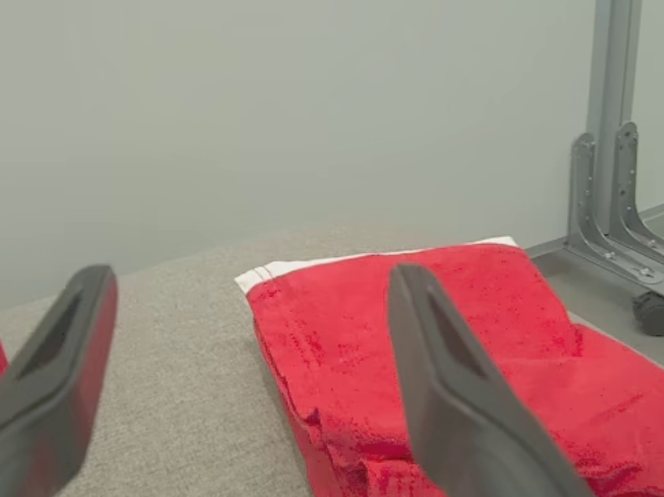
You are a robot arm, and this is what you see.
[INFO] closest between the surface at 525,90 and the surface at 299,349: the surface at 299,349
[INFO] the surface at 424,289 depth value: 100 millimeters
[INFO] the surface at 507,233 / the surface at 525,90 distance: 209 millimeters
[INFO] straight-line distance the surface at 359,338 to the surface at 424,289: 199 millimeters
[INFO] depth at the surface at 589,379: 294 millimeters
